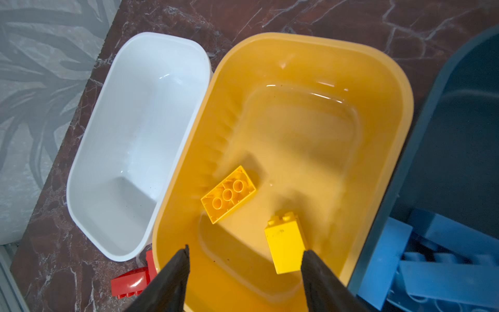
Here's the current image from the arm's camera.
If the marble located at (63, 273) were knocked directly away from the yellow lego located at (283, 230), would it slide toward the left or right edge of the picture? left
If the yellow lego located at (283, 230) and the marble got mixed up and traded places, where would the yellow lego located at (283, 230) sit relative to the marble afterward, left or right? left
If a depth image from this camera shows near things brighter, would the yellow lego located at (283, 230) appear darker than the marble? no
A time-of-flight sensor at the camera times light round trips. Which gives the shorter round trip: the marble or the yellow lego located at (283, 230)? the yellow lego
